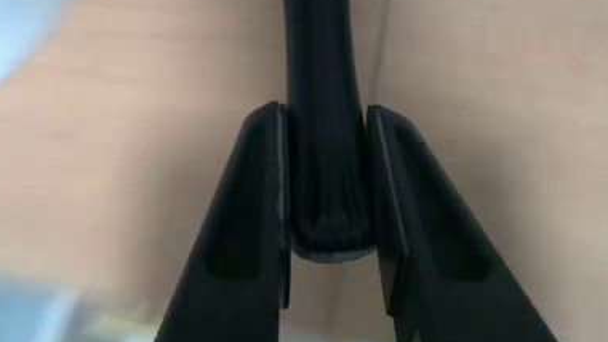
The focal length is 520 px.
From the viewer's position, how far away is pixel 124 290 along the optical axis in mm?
182

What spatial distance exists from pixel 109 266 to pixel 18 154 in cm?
6.1

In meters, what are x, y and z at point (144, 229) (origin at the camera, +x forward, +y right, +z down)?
(0.188, -0.057, 0.021)

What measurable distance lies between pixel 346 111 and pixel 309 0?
3.6cm

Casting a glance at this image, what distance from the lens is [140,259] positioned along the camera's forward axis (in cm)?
18.5

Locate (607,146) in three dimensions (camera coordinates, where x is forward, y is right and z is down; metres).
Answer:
(0.199, 0.114, -0.009)

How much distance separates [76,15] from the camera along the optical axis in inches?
9.01

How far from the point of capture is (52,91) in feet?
0.70

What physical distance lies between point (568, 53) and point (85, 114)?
20.0cm

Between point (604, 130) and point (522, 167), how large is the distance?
0.122 feet

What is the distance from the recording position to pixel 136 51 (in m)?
0.22

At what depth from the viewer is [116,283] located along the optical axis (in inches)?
7.19

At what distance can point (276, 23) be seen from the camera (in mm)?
225

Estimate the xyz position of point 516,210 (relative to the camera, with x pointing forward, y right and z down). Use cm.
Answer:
(19.0, 7.6, 1.4)

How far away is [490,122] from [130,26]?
0.16 metres

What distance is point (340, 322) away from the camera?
17.7 centimetres

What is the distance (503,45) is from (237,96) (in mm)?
113

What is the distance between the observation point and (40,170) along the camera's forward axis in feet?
0.65
